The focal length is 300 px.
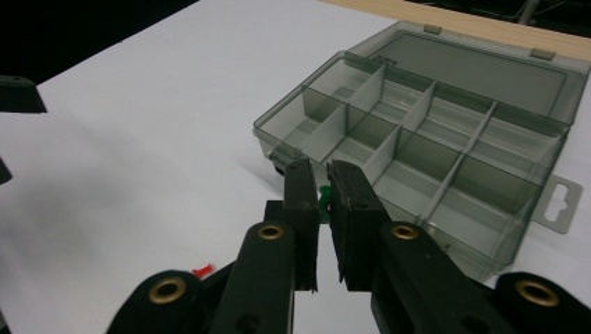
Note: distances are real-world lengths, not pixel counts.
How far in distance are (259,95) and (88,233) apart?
20.8 cm

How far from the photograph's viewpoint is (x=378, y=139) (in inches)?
10.01

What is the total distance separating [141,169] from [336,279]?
0.21 meters

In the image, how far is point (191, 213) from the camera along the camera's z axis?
0.25m

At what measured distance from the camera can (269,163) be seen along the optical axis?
0.897 ft

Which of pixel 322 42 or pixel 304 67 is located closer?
pixel 304 67

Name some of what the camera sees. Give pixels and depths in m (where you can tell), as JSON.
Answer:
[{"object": "open compartment box", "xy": [481, 149], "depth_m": 0.255}, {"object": "green pushpin", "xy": [324, 198]}]

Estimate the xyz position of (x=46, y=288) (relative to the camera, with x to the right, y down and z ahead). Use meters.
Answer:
(-0.184, 0.091, 0.222)

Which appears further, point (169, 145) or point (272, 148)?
point (169, 145)

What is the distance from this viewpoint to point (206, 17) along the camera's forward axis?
0.47m

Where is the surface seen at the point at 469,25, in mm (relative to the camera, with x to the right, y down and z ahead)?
(232, -188, 401)

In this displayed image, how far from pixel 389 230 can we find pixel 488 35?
42.3 centimetres

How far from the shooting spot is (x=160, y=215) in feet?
0.82

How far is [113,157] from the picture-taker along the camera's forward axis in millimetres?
300

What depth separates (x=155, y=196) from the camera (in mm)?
264

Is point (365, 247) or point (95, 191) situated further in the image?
point (95, 191)

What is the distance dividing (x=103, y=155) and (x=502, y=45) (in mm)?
440

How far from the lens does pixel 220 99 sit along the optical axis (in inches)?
13.37
